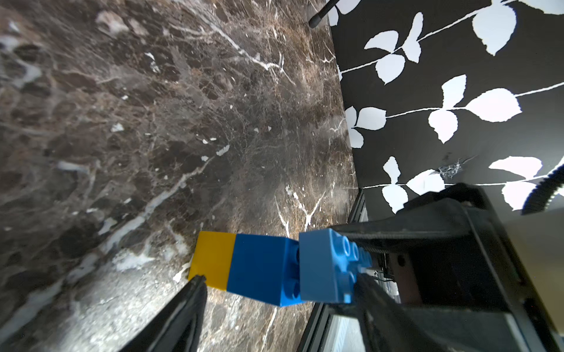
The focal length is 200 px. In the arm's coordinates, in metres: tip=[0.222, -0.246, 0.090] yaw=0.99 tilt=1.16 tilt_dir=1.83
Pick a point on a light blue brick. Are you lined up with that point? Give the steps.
Light blue brick: at (326, 267)
Where the gripper would land if it went straight down: (182, 267)
Offset right in the image ≈ 0.013 m
Offset up in the image ≈ 0.006 m
Image right, in the arm's axes = (cos(yaw), sin(yaw)) = (cos(0.99), sin(0.99)) = (0.549, 0.836)
Image up, in the arm's axes = (-sin(yaw), cos(yaw)) = (-0.836, 0.549)
Move = offset right × image right + offset up × image up = 0.013 × (0.549, 0.836) + 0.006 × (-0.836, 0.549) = (0.002, 0.014) m
Target = tip + move = (0.222, -0.246) + (0.002, 0.014) = (0.224, -0.232) m
Distance to move = √(0.002² + 0.014²) = 0.014 m
Lined up (within 0.02 m)? 0.014 < 0.02, so yes
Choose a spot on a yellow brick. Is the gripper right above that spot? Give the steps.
Yellow brick: at (213, 259)
Where the gripper would land if it went straight down: (182, 267)
Offset right in the image ≈ 0.008 m
Offset up in the image ≈ 0.005 m
Image right, in the arm's axes = (cos(yaw), sin(yaw)) = (cos(0.99), sin(0.99)) = (0.549, 0.836)
Image up, in the arm's axes = (-sin(yaw), cos(yaw)) = (-0.836, 0.549)
Move = offset right × image right + offset up × image up = 0.008 × (0.549, 0.836) + 0.005 × (-0.836, 0.549) = (0.000, 0.009) m
Target = tip + move = (0.222, -0.246) + (0.000, 0.009) = (0.222, -0.237) m
Distance to move = √(0.000² + 0.009²) = 0.009 m
Lined up (within 0.02 m)? 0.009 < 0.02, so yes
